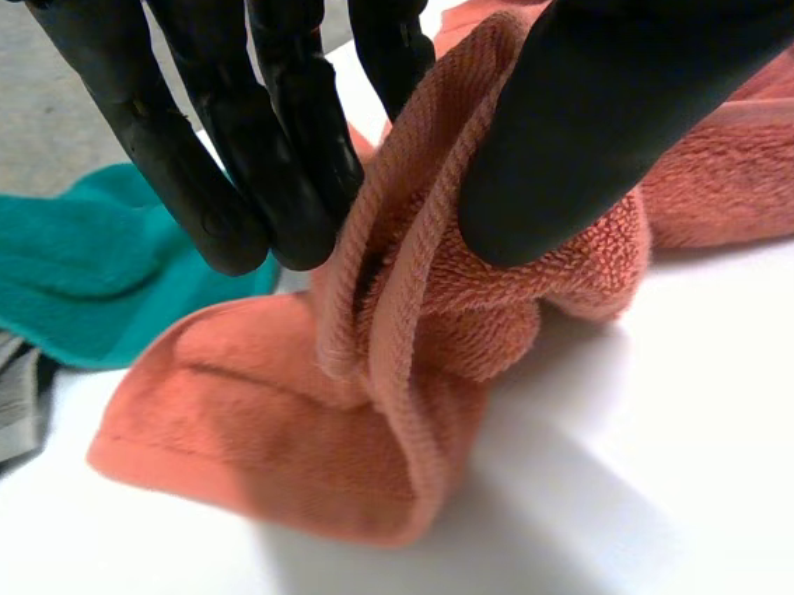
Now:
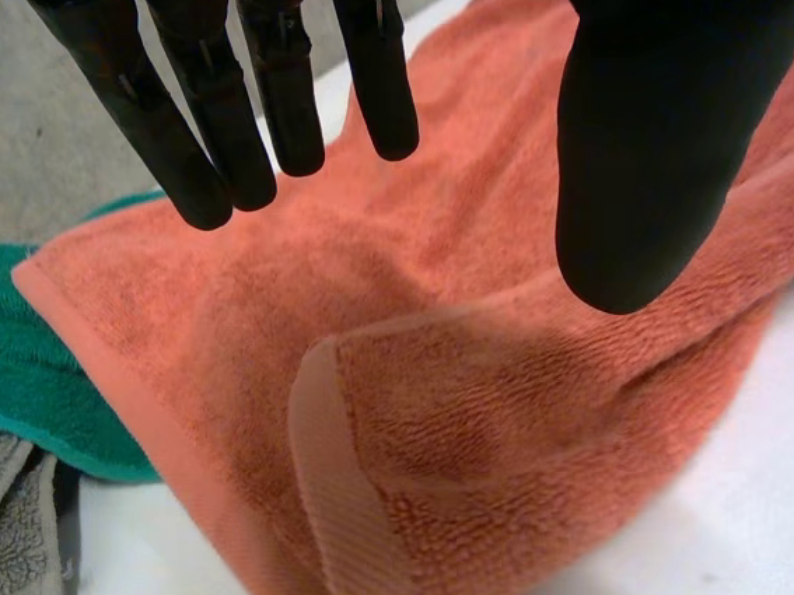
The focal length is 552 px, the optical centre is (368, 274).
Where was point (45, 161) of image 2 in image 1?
[53, 135]
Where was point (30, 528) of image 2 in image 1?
[17, 389]
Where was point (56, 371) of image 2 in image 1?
[44, 292]
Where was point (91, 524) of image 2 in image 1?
[61, 396]
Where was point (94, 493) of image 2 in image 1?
[66, 377]
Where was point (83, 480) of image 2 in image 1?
[59, 370]
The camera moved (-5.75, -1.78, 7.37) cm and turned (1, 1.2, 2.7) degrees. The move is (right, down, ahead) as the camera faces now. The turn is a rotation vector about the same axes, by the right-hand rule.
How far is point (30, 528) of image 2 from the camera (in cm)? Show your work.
Match in image 1: (17, 389)
Lens distortion: small
Without the rotation = (17, 389) rotated by (-1, -1.2, -2.7) degrees = (5, 418)
Disparity in y = 418 - 528 = -110 px
Pixels from centre = 418 - 274 = 144 px
Depth = (focal length * move down - pixels from centre * move ahead) / disparity = (552 * (-1.78) - 144 * 7.37) / (-110) = (-982.56 - 1061.28) / (-110) = -2043.84 / (-110) = 18.6 cm
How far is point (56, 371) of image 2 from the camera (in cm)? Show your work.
Match in image 1: (44, 292)
Lens distortion: small
Without the rotation = (44, 292) rotated by (-1, -1.2, -2.7) degrees = (29, 318)
Disparity in y = 318 - 371 = -53 px
Pixels from centre = 318 - 274 = 44 px
Depth = (focal length * move down - pixels from centre * move ahead) / disparity = (552 * (-1.78) - 44 * 7.37) / (-53) = (-982.56 - 324.28) / (-53) = -1306.84 / (-53) = 24.7 cm
